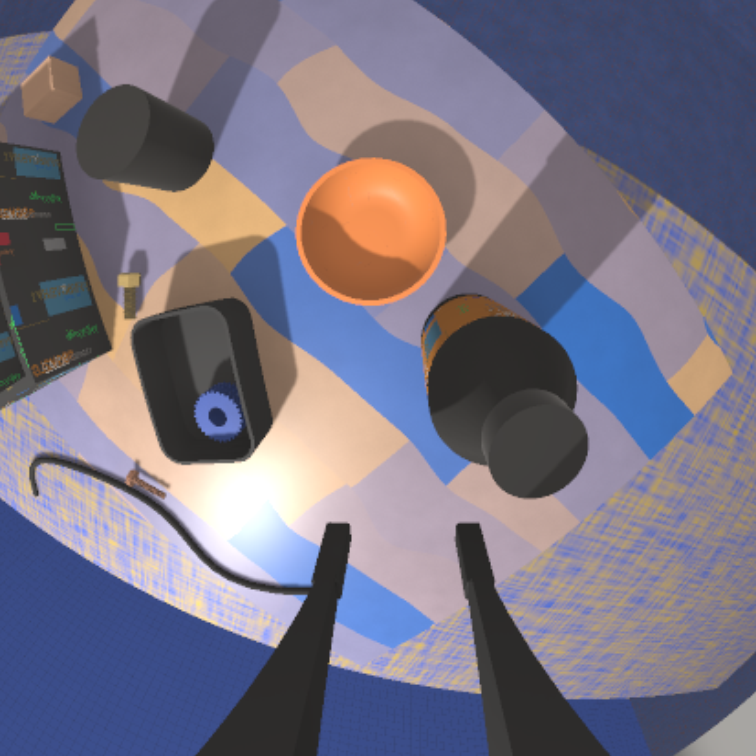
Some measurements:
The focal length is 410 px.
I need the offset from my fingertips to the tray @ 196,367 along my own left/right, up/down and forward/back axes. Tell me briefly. The tray @ 196,367 is 14.1 centimetres to the left, 2.6 centimetres up and 13.2 centimetres forward.
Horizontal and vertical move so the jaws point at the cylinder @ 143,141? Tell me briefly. Just 12.5 centimetres to the left and 15.9 centimetres up.
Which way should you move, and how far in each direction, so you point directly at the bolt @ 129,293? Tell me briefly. 18.7 centimetres to the left and 8.0 centimetres up, then it's aligned.
